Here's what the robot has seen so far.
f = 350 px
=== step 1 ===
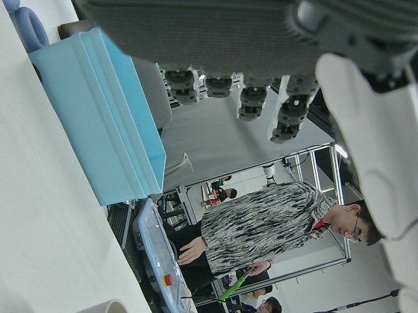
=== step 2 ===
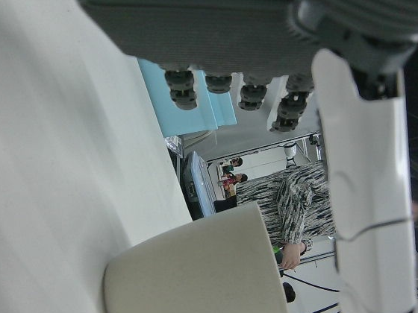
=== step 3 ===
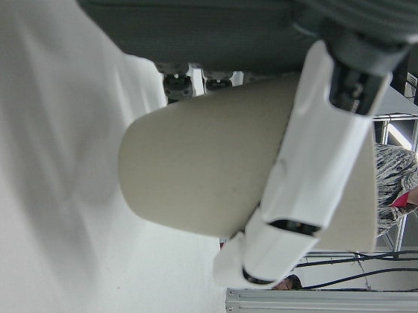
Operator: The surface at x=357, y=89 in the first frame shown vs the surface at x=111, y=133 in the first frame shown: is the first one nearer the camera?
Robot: yes
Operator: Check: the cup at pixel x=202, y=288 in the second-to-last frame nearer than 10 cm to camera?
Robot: no
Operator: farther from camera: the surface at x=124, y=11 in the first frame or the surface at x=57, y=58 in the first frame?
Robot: The surface at x=57, y=58 in the first frame is deeper.
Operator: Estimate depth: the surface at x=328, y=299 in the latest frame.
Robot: About 63.0 cm from the camera.
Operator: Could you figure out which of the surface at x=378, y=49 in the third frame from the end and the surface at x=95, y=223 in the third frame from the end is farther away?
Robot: It's the surface at x=95, y=223 in the third frame from the end.
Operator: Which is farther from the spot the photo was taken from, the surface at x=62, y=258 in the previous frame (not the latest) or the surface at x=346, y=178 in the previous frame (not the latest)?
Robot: Probably the surface at x=62, y=258 in the previous frame (not the latest).
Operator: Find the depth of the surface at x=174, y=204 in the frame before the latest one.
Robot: Maybe 47.7 cm.
